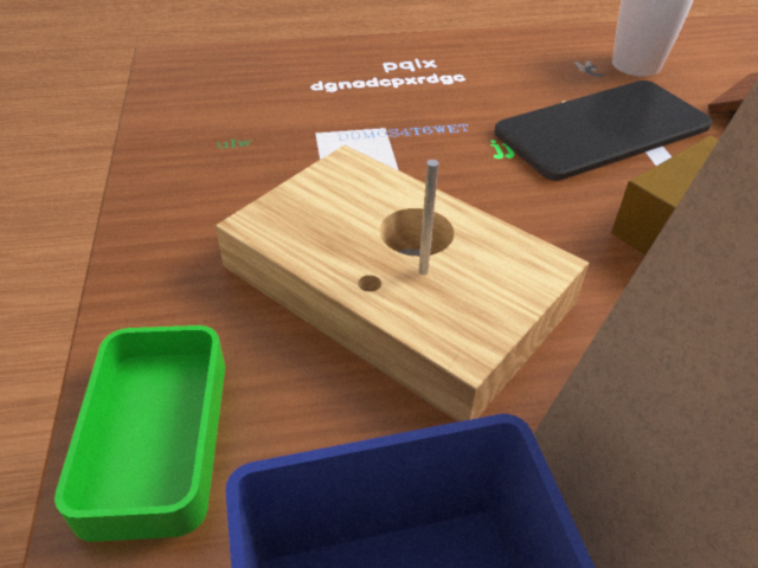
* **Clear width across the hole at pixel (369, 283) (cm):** 1.2 centimetres
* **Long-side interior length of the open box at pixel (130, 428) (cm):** 8.7 centimetres
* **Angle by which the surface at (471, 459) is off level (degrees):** 90 deg
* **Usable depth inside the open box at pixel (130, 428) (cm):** 1.7 centimetres
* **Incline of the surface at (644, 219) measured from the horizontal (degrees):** 90 deg
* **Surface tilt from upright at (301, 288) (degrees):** 1 deg
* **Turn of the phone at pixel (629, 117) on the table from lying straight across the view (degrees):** 28 deg
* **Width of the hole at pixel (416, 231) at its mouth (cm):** 3.9 centimetres
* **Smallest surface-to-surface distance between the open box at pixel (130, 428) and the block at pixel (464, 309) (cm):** 4.4 centimetres
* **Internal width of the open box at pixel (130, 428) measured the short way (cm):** 4.7 centimetres
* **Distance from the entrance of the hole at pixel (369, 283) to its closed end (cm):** 0.9 centimetres
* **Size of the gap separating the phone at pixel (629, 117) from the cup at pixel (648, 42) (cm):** 2.0 centimetres
